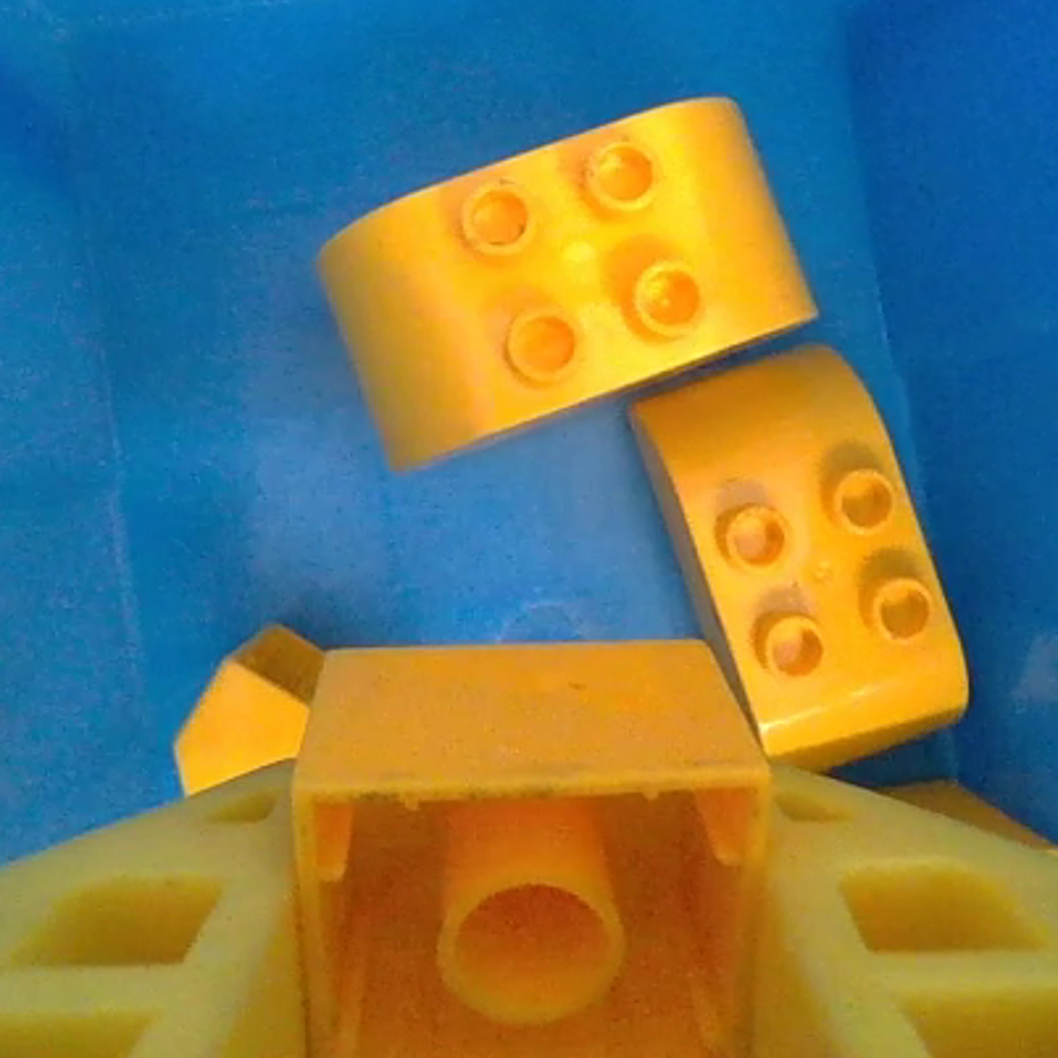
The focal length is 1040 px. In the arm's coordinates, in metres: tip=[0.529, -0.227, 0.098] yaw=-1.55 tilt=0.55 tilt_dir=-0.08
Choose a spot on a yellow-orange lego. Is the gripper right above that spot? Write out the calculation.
Yellow-orange lego: at (532, 822)
Going straight down, the gripper lands at: (522, 818)
Offset right in the image: about 0.000 m
Offset up in the image: about 0.005 m
Image right, in the arm's axes = (cos(yaw), sin(yaw)) = (cos(-1.55), sin(-1.55)) = (0.021, -1.000)
Image up, in the arm's axes = (-sin(yaw), cos(yaw)) = (1.000, 0.021)
Move = offset right * image right + offset up * image up = 0.000 * (0.021, -1.000) + 0.005 * (1.000, 0.021) = (0.005, 0.000) m
New position = tip + move = (0.529, -0.227) + (0.005, 0.000) = (0.534, -0.227) m
Length of the move = sqrt(0.005^2 + 0.000^2) = 0.005 m
Lined up (within 0.02 m)? 0.005 < 0.02, so yes
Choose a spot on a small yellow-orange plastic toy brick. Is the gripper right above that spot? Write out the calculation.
Small yellow-orange plastic toy brick: at (580, 269)
Going straight down, the gripper lands at: (522, 818)
Offset right in the image: about 0.009 m
Offset up in the image: about 0.058 m
Image right, in the arm's axes = (cos(yaw), sin(yaw)) = (cos(-1.55), sin(-1.55)) = (0.021, -1.000)
Image up, in the arm's axes = (-sin(yaw), cos(yaw)) = (1.000, 0.021)
Move = offset right * image right + offset up * image up = 0.009 * (0.021, -1.000) + 0.058 * (1.000, 0.021) = (0.058, -0.008) m
New position = tip + move = (0.529, -0.227) + (0.058, -0.008) = (0.587, -0.235) m
Length of the move = sqrt(0.058^2 + (-0.008)^2) = 0.059 m
Lined up (within 0.02 m)? 0.059 >= 0.02, so no
